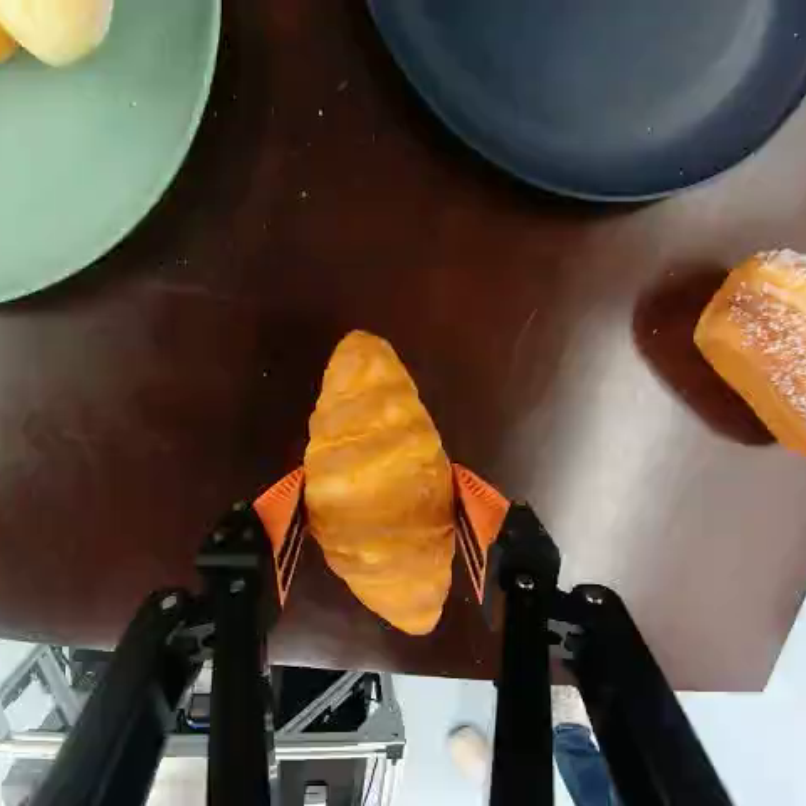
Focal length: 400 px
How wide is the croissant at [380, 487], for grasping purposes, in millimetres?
About 61 millimetres
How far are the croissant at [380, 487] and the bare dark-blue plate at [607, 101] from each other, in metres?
About 0.22 metres
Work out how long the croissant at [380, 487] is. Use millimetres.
About 127 millimetres
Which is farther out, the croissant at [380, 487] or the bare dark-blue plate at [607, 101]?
The bare dark-blue plate
